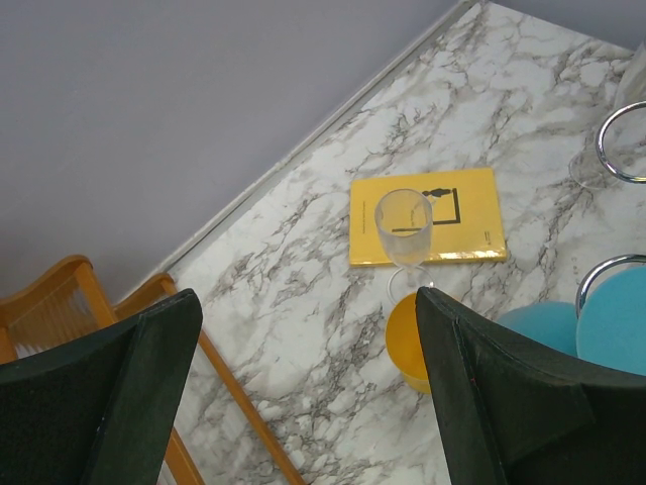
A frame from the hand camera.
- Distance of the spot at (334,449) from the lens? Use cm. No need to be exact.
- About 49cm from the camera.
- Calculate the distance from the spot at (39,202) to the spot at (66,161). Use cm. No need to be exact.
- Best guess: 6cm.
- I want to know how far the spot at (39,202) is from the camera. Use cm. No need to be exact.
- 48cm or so.
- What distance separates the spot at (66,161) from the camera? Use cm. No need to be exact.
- I'd estimate 47cm.
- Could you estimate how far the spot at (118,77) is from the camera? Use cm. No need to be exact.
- 46cm or so.
